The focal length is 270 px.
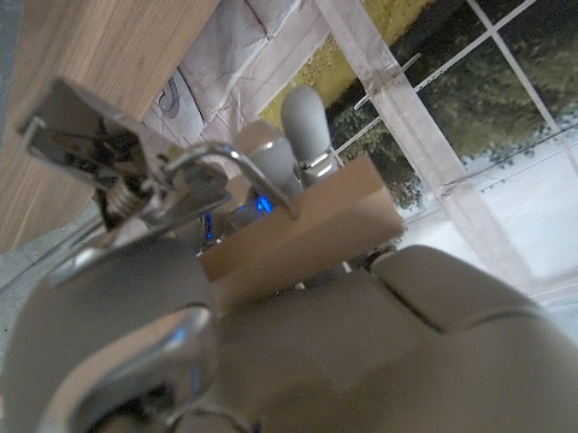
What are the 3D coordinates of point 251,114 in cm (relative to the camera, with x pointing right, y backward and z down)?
(-6.7, -45.3, -15.9)

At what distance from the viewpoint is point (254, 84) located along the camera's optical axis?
434 mm

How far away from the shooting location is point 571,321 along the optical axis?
15.92 inches

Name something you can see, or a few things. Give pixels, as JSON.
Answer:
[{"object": "bar", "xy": [302, 235]}, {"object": "metal buckle", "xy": [122, 158]}]

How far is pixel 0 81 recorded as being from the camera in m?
0.244

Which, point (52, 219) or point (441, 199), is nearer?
point (441, 199)

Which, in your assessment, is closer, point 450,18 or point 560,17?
point 560,17

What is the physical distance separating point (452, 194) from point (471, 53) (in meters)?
0.137

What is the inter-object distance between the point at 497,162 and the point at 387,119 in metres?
0.123

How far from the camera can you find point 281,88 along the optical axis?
16.56 inches

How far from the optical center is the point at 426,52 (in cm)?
31.9

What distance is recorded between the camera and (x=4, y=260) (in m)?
0.568

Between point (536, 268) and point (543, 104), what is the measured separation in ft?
0.646

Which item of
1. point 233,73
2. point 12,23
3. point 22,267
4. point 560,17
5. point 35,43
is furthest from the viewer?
point 22,267

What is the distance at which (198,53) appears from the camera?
452 mm

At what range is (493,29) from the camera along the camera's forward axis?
0.289m

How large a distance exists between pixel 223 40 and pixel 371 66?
24.0 cm

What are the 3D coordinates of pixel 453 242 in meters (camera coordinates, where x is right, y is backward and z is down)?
(0.210, -0.381, 0.032)
